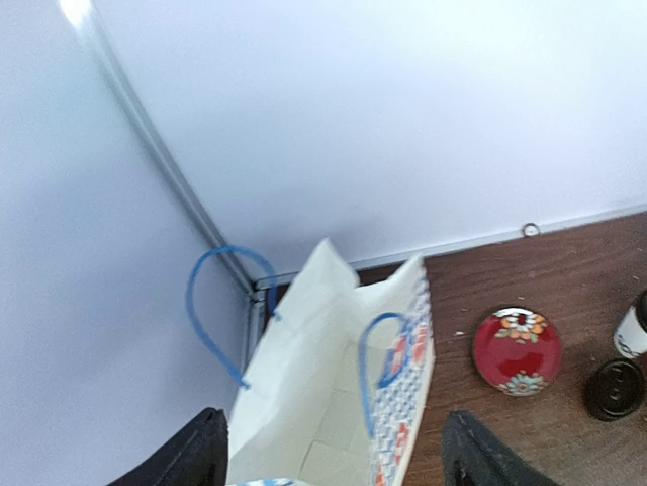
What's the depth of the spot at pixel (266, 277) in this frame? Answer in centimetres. Approximately 73.8 cm.
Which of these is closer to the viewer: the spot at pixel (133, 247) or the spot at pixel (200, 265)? The spot at pixel (133, 247) sits closer.
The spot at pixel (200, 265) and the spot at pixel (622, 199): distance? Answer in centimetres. Roughly 95.1 cm in a straight line.
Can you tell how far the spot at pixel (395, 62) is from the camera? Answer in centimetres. The camera is 42.0 cm from the spot at pixel (395, 62).
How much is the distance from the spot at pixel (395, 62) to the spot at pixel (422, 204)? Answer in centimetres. roughly 27.3 cm
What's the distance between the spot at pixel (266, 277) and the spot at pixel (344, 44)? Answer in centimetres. It's about 50.3 cm.
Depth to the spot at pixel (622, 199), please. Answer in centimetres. 61.0 cm, roughly.
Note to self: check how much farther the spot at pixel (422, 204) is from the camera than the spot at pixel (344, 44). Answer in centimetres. The spot at pixel (422, 204) sits 21.6 cm further back.
